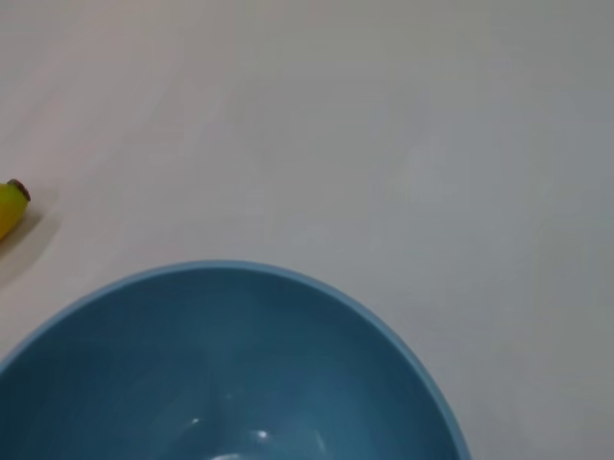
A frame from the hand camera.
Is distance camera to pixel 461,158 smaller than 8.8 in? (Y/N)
N
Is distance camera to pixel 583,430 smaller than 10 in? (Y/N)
Y
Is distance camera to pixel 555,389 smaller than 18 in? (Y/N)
Y
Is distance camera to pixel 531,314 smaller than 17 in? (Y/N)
Y
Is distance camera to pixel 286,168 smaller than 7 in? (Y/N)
N
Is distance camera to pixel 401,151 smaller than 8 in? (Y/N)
N
